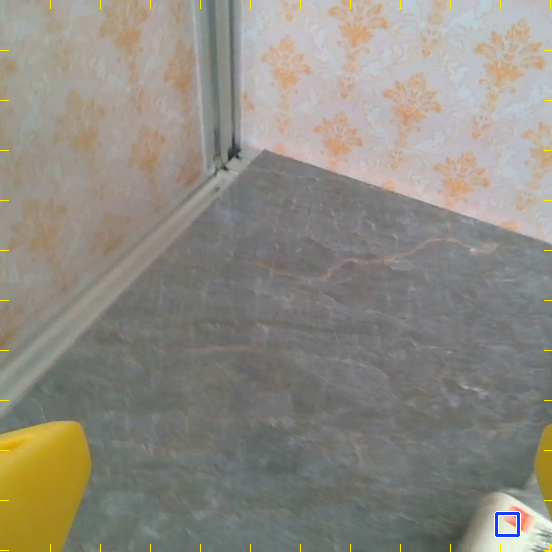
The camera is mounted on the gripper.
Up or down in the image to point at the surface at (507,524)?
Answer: down
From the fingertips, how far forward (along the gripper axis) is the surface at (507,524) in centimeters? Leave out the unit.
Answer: 8.9
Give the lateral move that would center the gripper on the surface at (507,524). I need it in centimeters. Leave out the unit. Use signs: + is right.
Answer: 10.4
